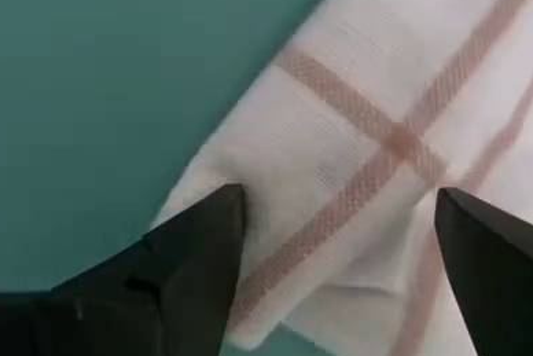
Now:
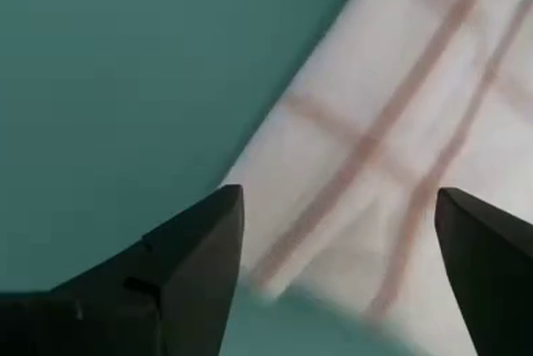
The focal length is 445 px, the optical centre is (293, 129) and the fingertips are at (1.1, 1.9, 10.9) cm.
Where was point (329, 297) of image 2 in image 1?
[332, 342]
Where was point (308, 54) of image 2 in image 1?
out of view
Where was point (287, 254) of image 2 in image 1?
[283, 283]
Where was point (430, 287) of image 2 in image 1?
[451, 340]
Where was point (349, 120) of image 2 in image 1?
[375, 97]
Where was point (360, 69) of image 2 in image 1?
[400, 27]
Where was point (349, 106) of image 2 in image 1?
[377, 77]
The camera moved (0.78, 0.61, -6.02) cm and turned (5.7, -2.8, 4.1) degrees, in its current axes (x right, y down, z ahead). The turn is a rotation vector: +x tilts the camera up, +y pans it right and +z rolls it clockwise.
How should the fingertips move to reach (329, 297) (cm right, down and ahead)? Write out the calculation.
In image 1: (332, 342)
Lens distortion: small
Corrected for the turn = (332, 342) rotated by (-5.7, 2.8, -4.1) degrees = (375, 397)
Disparity in y = 397 - 297 = 100 px
Pixels from centre = 397 - 129 = 268 px
Depth = (focal length * move down - pixels from centre * move ahead) / disparity = (445 * 0.61 - 268 * (-6.02)) / 100 = (271.45 - (-1613.36)) / 100 = 1884.81 / 100 = 18.8 cm
Right of the camera = (x - centre x) * depth / focal length = (329 - 293) * 18.8 / 445 = 1.5 cm
Down from the camera = (y - centre y) * depth / focal length = (297 - 129) * 18.8 / 445 = 7.1 cm
From the fingertips = (right, down, depth) - fingertips = (1.5, 7.1, 18.8) - (1.1, 1.9, 10.9) = (0.4, 5.2, 7.9) cm
Between the fingers? no
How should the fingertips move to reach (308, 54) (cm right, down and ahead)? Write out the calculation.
In image 1: out of view, so can't triangulate
Depth ~ 21.0 cm
Right of the camera = (x - centre x) * depth / focal length = (308 - 293) * 21.0 / 445 = 0.7 cm
Down from the camera = (y - centre y) * depth / focal length = (54 - 129) * 21.0 / 445 = -3.5 cm
From the fingertips = (right, down, depth) - fingertips = (0.7, -3.5, 21.0) - (1.1, 1.9, 10.9) = (-0.4, -5.4, 10.1) cm
Between the fingers? no
